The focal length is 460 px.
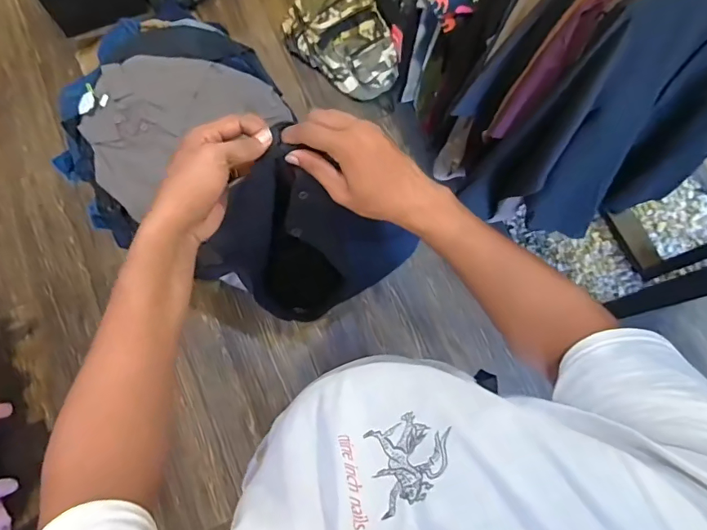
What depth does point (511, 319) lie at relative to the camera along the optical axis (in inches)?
17.98

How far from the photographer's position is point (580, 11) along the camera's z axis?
2.057 ft

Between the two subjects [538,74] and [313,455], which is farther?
[538,74]

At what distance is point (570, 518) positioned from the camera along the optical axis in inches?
9.68

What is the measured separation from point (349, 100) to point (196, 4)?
0.705 meters

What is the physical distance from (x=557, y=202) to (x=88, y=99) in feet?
3.525

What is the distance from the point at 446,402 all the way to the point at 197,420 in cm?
126.9

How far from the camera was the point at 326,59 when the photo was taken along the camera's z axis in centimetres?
163.4

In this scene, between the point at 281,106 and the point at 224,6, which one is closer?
the point at 281,106

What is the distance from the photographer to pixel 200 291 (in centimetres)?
150.9

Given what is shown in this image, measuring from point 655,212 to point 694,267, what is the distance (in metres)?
0.212

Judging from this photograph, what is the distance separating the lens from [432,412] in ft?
1.180

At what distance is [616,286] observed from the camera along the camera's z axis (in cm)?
149.6

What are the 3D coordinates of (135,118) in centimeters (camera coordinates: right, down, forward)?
(-49.7, -33.6, 105.4)

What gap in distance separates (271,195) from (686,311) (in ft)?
5.205

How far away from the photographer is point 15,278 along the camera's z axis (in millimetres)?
1551

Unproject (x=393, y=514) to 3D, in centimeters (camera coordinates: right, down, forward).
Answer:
(2.5, 15.6, 28.9)

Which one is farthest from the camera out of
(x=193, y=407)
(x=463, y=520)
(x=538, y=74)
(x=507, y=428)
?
(x=193, y=407)

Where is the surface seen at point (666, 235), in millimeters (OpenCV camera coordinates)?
(1036, -97, 1528)

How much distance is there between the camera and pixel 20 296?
5.033 feet

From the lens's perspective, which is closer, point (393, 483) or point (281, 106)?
point (393, 483)

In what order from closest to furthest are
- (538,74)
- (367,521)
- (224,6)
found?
(367,521) → (538,74) → (224,6)

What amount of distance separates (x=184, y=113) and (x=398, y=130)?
0.896 metres
